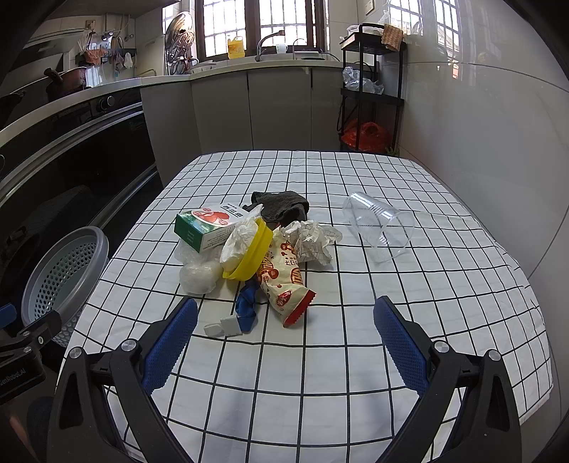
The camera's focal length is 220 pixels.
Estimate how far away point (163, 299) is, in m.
0.230
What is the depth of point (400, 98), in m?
0.683
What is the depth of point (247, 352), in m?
0.184
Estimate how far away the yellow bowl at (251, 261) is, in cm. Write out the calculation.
Actual size ≈ 6.0 cm
Edge pixels: (235, 279), (267, 227)
Size in pixels = √((267 − 235)² + (279 − 227)²) = 61 px
Depth = focal length × actual size / size in pixels = 220 × 6.0 / 61 = 21.6 cm
